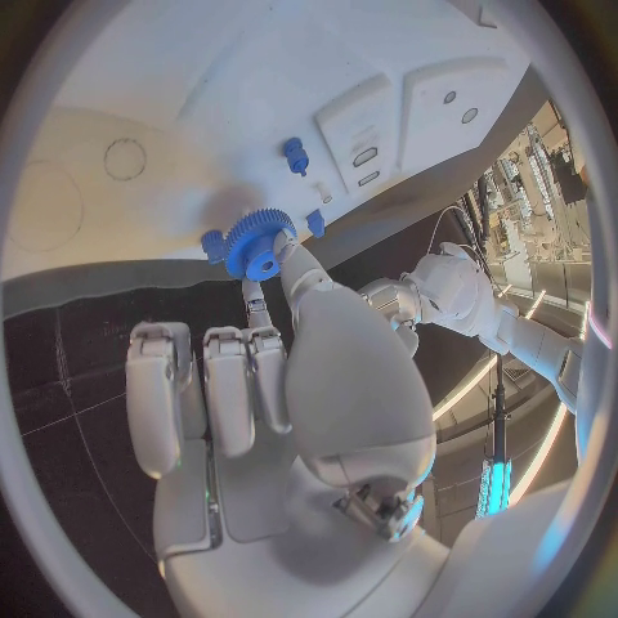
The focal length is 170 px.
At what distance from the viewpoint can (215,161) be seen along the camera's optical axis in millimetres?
86

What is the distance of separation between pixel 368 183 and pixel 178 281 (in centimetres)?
26.7

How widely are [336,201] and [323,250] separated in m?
0.20

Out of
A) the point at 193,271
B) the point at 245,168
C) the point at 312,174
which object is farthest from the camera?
the point at 193,271

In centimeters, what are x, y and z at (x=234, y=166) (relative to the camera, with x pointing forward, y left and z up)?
(9.8, 4.6, 7.7)

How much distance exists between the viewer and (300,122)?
8.6cm

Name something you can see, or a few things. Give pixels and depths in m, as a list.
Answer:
- small blue peg [298, 155]: 0.099 m

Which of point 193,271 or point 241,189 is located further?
point 193,271

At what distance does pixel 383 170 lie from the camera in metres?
0.15

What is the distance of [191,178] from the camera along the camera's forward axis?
0.283ft

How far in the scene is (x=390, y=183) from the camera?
0.20 m

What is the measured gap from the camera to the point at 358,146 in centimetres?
11.2

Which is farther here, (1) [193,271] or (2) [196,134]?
(1) [193,271]

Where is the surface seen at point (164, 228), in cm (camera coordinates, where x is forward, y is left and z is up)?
(10.9, 11.3, 5.2)

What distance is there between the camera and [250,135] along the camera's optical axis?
0.268ft

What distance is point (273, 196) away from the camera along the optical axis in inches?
5.85

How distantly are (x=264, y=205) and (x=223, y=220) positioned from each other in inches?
1.62
